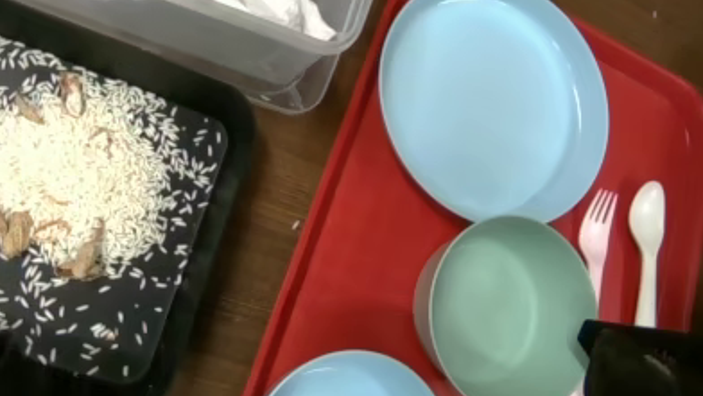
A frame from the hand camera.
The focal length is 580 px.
Of the spot at pixel (436, 140) and the spot at pixel (151, 237), which has the smaller depth?
A. the spot at pixel (151, 237) B. the spot at pixel (436, 140)
-> A
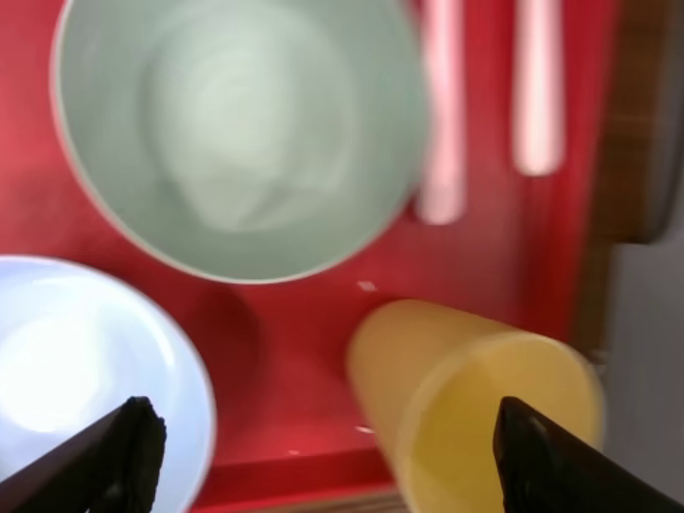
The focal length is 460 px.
Of the spot at pixel (441, 76) and the spot at pixel (614, 364), which has the smaller depth?
A. the spot at pixel (614, 364) B. the spot at pixel (441, 76)
-> B
